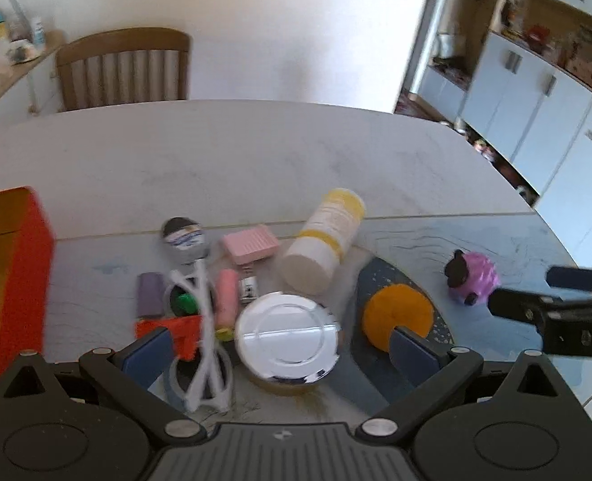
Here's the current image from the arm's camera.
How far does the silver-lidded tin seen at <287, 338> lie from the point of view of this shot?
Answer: about 22.5cm
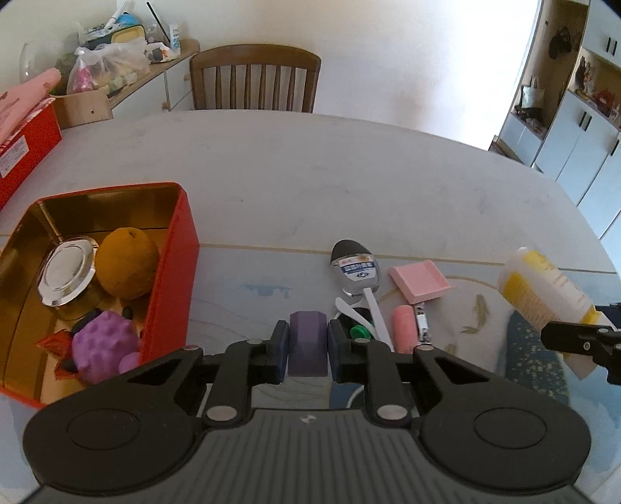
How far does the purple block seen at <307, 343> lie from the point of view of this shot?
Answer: about 12.2cm
